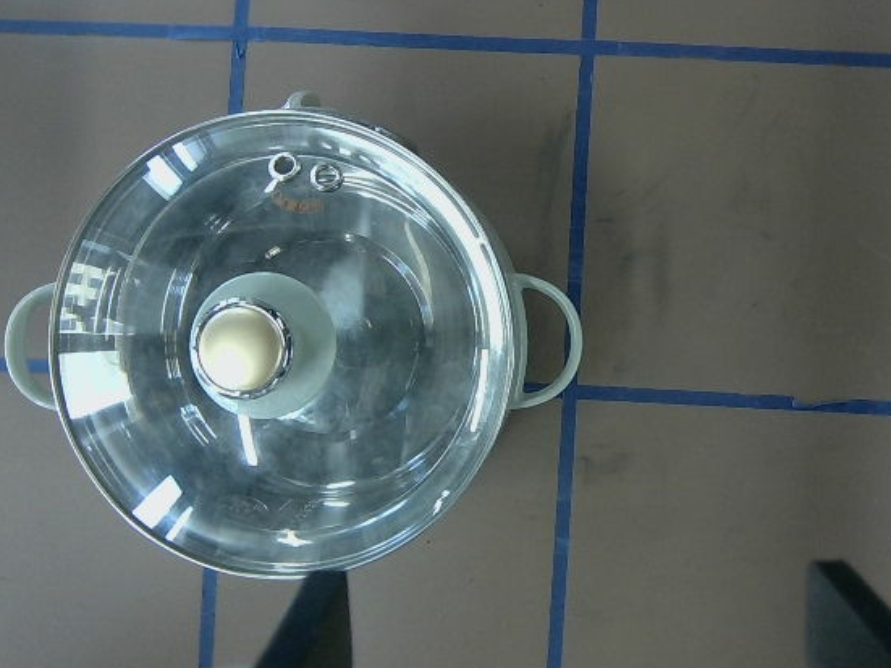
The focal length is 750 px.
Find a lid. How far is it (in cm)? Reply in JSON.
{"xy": [280, 335], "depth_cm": 32.8}
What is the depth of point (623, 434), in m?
0.518
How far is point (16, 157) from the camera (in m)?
0.525
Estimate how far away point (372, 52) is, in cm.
52.1
